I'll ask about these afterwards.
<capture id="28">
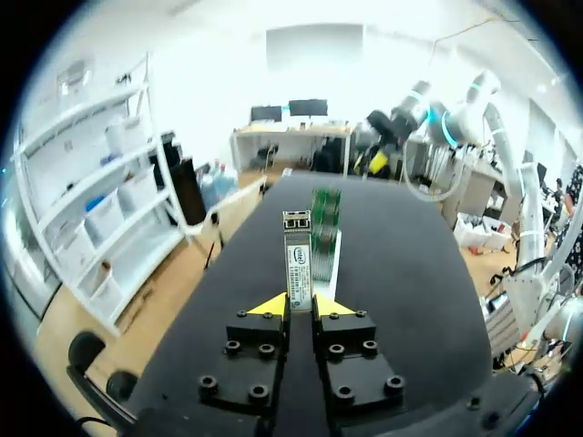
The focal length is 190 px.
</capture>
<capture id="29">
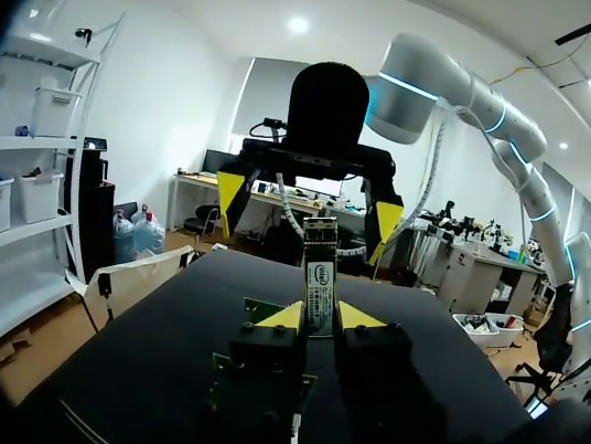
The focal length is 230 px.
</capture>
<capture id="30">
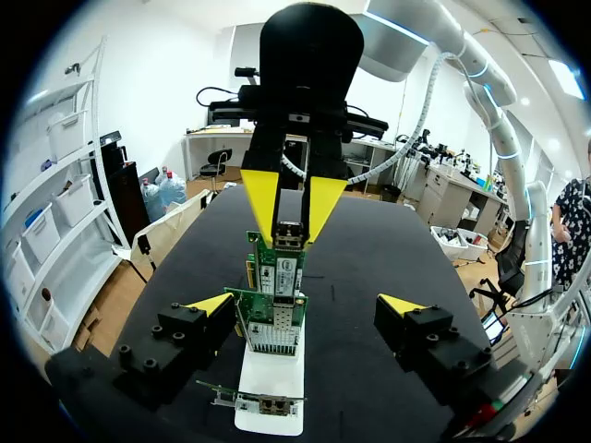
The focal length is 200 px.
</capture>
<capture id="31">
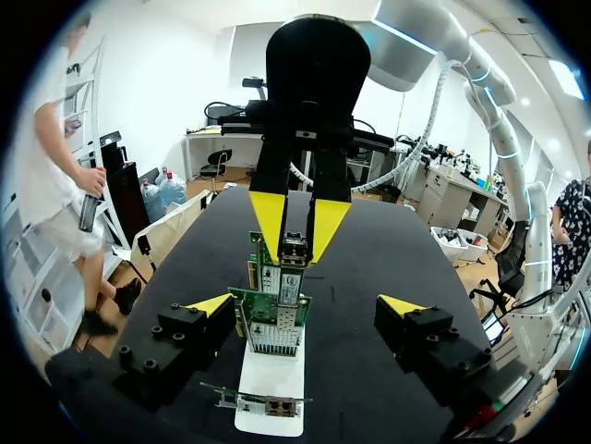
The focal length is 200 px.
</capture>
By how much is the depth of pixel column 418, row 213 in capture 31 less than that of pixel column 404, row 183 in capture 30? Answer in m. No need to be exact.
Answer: 0.37 meters
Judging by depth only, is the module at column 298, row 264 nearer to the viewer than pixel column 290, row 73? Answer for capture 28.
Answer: yes
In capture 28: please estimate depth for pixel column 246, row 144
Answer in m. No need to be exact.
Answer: approx. 3.00 meters
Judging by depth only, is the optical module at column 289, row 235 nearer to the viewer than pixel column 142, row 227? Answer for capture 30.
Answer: yes
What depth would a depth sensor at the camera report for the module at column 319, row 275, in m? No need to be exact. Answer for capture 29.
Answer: approx. 0.11 meters
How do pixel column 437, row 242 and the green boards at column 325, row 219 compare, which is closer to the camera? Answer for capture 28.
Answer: the green boards at column 325, row 219
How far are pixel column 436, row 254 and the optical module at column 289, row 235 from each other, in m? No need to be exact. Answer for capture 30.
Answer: approx. 0.50 meters
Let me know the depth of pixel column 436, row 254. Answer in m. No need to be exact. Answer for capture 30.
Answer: approx. 0.44 meters
